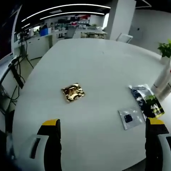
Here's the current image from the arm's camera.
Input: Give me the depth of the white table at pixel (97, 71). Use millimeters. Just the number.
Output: 319
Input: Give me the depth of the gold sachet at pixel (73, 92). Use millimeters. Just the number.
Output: 239
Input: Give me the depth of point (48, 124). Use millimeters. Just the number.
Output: 85
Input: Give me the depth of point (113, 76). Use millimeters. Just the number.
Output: 295
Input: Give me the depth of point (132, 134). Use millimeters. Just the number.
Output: 135
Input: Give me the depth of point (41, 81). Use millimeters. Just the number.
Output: 279
